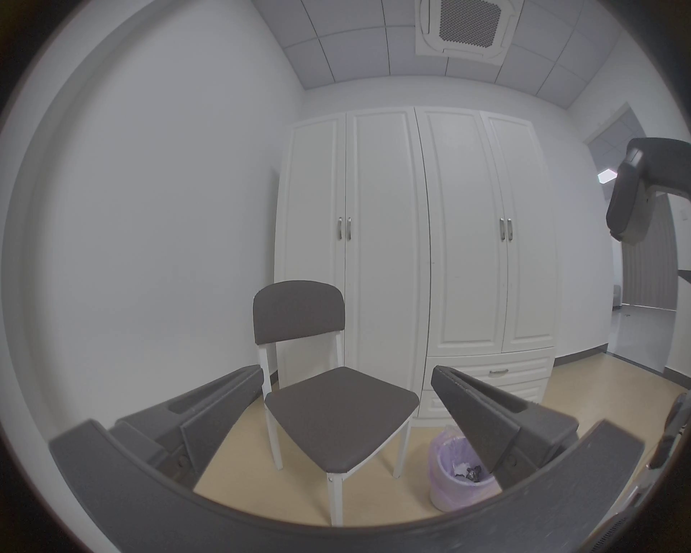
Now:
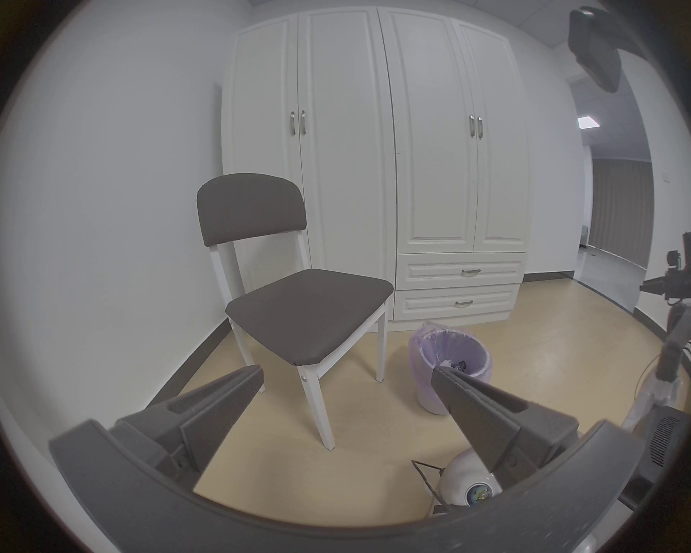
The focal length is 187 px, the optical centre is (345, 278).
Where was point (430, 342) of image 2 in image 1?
[449, 449]
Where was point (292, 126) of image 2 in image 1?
[339, 231]
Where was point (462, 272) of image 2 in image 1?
[490, 373]
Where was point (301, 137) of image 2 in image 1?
[346, 242]
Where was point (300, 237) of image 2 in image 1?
[338, 336]
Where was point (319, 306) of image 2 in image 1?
[350, 417]
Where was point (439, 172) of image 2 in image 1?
[471, 279]
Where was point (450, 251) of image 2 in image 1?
[478, 353]
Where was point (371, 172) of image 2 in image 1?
[407, 280]
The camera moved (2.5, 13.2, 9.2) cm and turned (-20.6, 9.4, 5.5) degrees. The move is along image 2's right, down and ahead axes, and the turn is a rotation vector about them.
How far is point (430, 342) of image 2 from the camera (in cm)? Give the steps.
In image 1: (449, 449)
Lens distortion: too large to triangulate
Depth by eye ~ 58.8 cm
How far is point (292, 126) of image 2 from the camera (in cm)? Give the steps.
In image 1: (339, 231)
Lens distortion: too large to triangulate
Depth by eye ~ 64.4 cm
